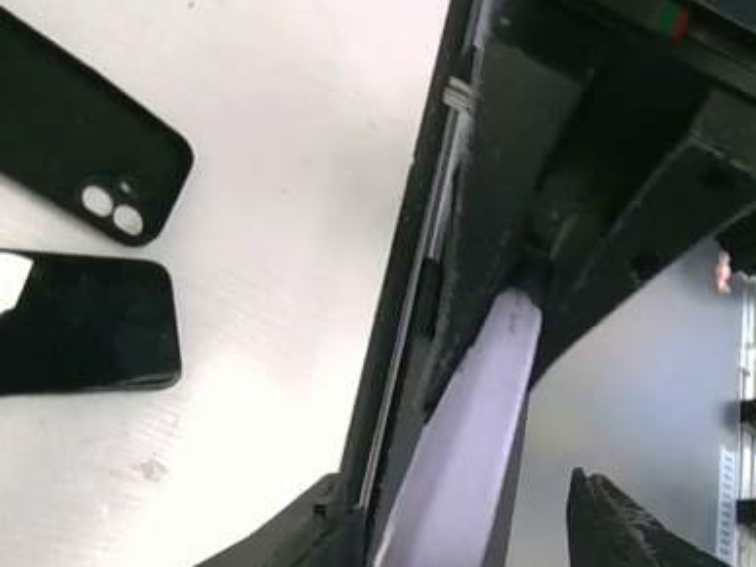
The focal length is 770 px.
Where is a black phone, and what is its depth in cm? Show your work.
Pixel: (8, 321)
Edge pixels: (12, 253), (12, 393)
Span in the image = 393 - 253 = 140 px
Actual span ~ 7.0 cm
Depth = focal length * actual span / span in the image = 770 * 7.0 / 140 = 38.5 cm
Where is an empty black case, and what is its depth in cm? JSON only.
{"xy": [20, 96], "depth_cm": 38.8}
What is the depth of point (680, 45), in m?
0.147
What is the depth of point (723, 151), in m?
0.152
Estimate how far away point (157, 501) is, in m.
0.404
